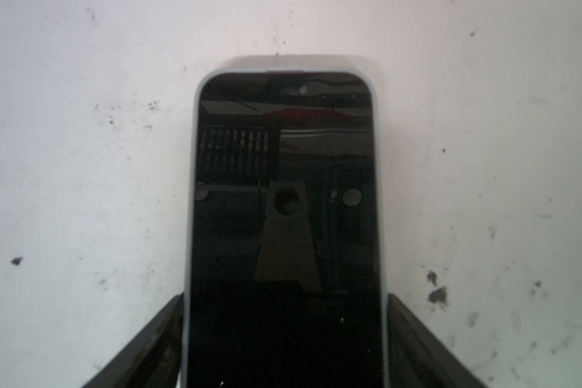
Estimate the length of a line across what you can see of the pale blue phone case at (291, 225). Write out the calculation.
Physical size ≈ 7.0 cm
Opposite edges: (187, 225), (378, 225)
Size in pixels = 378 − 187 = 191 px
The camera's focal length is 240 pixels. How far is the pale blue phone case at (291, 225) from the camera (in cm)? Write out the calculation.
Depth = focal length × physical size / size in pixels = 240 × 7.0 / 191 = 8.8 cm
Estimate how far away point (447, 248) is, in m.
0.098
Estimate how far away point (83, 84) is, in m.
0.109
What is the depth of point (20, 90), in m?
0.109
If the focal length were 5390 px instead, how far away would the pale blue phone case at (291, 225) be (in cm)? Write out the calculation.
Depth = focal length × physical size / size in pixels = 5390 × 7.0 / 191 = 197.5 cm
